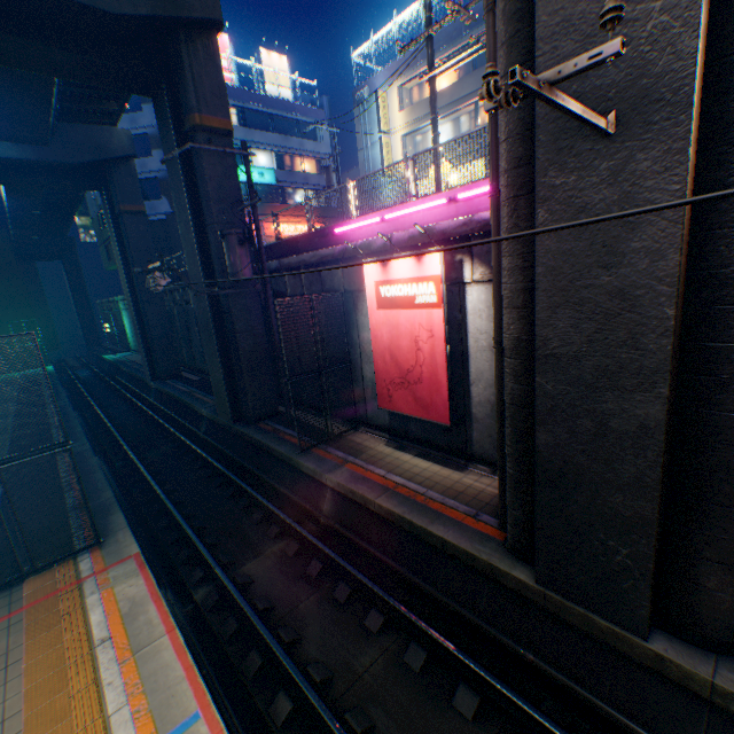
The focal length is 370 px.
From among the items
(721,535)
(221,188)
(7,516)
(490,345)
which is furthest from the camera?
(221,188)

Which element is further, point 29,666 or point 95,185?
point 95,185

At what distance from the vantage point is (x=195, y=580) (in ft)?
27.9

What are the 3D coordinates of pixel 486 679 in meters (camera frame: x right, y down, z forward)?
(1.82, 4.75, 5.58)

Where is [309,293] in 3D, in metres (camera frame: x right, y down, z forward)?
(-2.16, -2.75, 13.66)

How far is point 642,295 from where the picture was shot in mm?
4152

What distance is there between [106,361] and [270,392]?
35.9m

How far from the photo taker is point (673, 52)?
11.6 feet

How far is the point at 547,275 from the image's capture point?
15.9 feet

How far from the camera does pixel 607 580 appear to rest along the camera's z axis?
205 inches

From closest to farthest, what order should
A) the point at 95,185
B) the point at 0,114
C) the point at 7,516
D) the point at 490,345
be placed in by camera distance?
the point at 490,345, the point at 7,516, the point at 0,114, the point at 95,185

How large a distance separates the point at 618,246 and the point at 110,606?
9.70 metres

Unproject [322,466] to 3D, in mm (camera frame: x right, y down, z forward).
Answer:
(-1303, 2927, 10828)

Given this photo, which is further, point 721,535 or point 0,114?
point 0,114

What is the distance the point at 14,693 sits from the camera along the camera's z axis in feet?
17.2

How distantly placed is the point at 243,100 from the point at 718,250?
122 ft

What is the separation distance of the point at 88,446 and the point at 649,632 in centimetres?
1755

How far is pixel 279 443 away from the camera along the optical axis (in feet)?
41.9

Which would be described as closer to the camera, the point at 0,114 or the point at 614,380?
the point at 614,380

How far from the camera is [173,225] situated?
94.1 ft

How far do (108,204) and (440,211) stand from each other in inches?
911

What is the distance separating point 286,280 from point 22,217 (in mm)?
34674

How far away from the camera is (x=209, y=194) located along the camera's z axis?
13.0m
